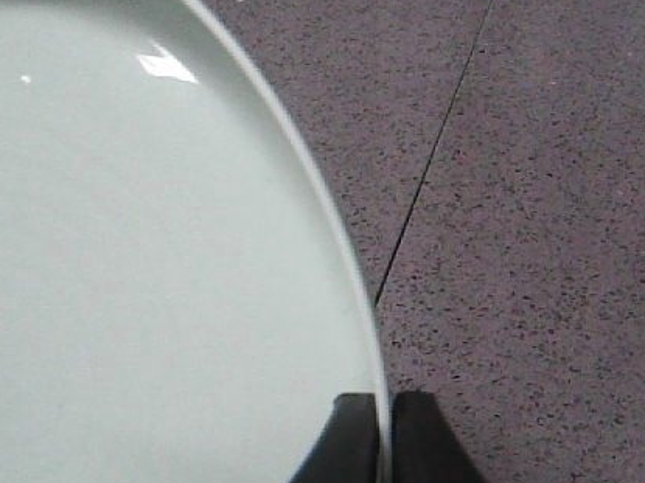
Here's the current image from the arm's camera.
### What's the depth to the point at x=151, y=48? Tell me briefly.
It's 144mm away.

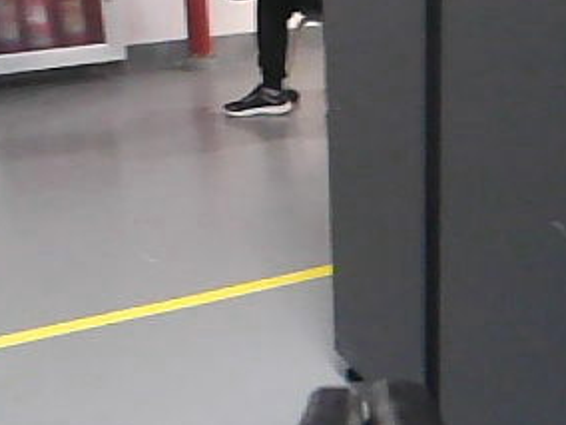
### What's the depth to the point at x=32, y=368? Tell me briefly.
It's 1945mm away.

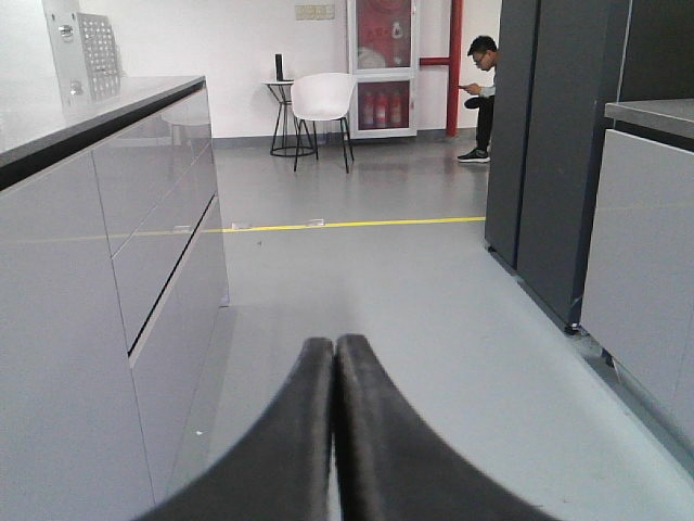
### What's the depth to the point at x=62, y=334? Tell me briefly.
It's 656mm away.

